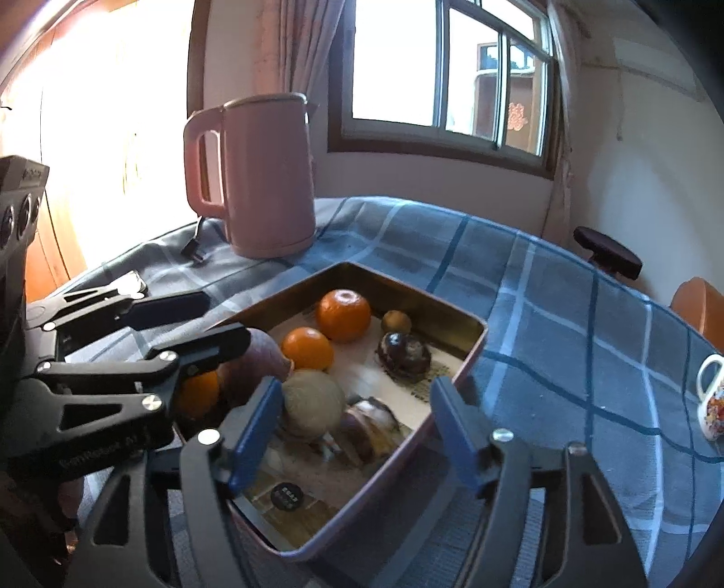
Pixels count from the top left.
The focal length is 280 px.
checking depth order, the pale round fruit near (312,403) or the small brown fruit near (396,321) nearer the camera? the pale round fruit
Measure the small brown fruit near (396,321) to the metal tray near (473,351), straight line. 0.08 meters
distance camera point (264,441) 0.09 meters
I'm checking: the metal tray near (473,351) further than 0.3 meters from the camera? (Y/N) N
So how far away from us is the pink kettle near (267,177) in this picture? 0.32 meters
